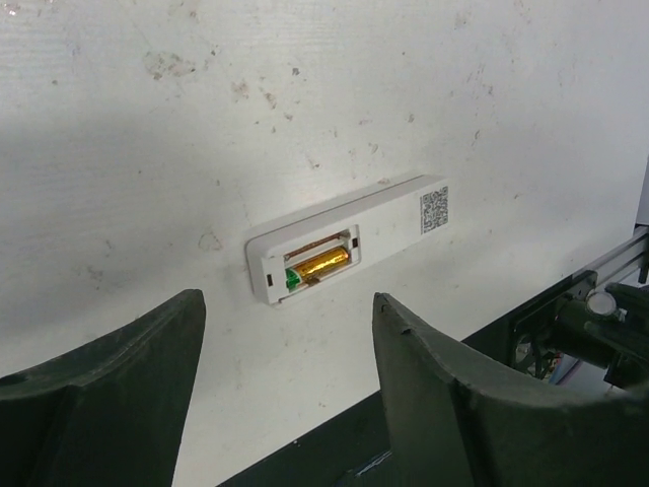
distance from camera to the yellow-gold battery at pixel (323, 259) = 0.236 meters
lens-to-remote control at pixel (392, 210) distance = 0.260 meters
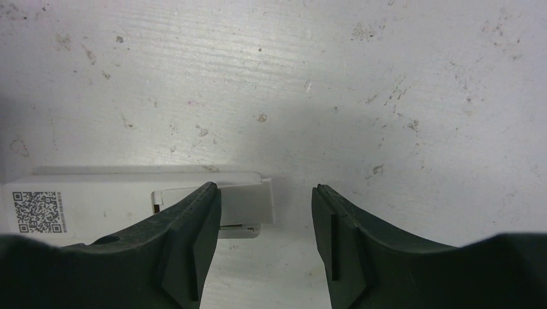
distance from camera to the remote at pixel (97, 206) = 0.158 meters
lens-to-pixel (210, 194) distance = 0.129 meters
